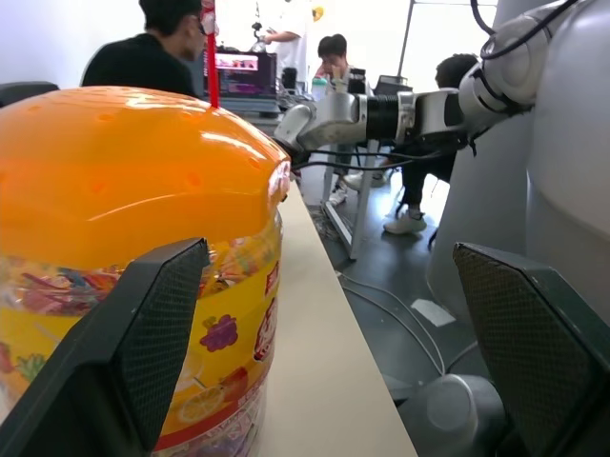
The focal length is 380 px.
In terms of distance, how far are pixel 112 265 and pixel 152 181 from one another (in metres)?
0.030

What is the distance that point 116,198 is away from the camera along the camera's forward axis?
117 millimetres

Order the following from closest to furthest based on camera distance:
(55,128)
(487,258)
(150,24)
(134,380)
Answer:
(134,380) → (487,258) → (55,128) → (150,24)

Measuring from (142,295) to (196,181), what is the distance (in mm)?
72

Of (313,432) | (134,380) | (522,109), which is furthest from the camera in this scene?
(522,109)

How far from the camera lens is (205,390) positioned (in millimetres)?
165

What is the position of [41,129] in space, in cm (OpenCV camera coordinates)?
(-9.0, -3.5, 12.7)

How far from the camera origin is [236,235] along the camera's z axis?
14.5 centimetres

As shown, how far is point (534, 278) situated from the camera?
7.3 centimetres

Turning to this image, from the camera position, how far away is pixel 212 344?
15.5 cm

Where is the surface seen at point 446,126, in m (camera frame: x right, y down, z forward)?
(0.169, -0.124, 0.447)

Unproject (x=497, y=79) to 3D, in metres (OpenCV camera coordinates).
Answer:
(0.196, -0.155, 0.381)

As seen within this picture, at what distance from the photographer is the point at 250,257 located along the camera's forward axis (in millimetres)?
153

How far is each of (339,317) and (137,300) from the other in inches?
13.71

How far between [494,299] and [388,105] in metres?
0.427

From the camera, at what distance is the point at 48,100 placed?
144 millimetres

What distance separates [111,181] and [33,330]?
6.1 cm

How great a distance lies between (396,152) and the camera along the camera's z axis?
0.499m

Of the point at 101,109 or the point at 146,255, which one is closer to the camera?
the point at 146,255

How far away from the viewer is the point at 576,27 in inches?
11.71

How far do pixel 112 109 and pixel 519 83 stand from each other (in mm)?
372

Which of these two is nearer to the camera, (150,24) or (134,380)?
(134,380)

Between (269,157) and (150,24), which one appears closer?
(269,157)
